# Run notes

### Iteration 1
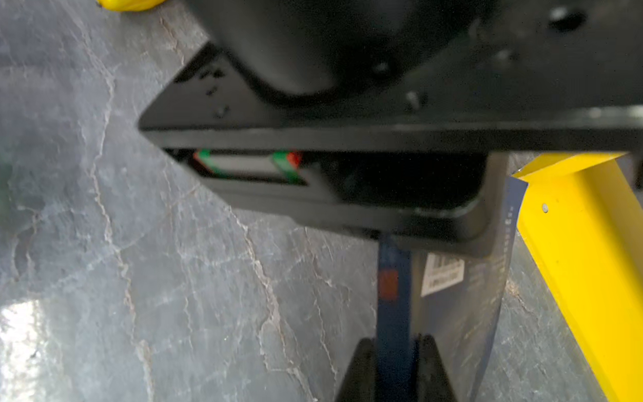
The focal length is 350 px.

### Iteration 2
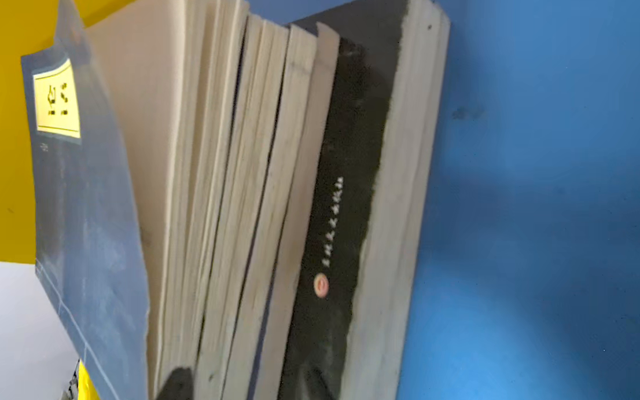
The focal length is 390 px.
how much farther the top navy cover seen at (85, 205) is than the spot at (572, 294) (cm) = 3
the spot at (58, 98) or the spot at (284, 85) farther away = spot at (58, 98)
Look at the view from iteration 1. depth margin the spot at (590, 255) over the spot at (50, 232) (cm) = 10
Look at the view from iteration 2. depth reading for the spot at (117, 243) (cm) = 12
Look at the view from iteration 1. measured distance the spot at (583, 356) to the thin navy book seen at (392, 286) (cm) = 36
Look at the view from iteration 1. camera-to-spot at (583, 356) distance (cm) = 31
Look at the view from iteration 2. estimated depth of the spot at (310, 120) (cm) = 13
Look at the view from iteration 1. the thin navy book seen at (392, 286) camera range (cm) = 8
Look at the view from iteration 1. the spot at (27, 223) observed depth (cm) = 23
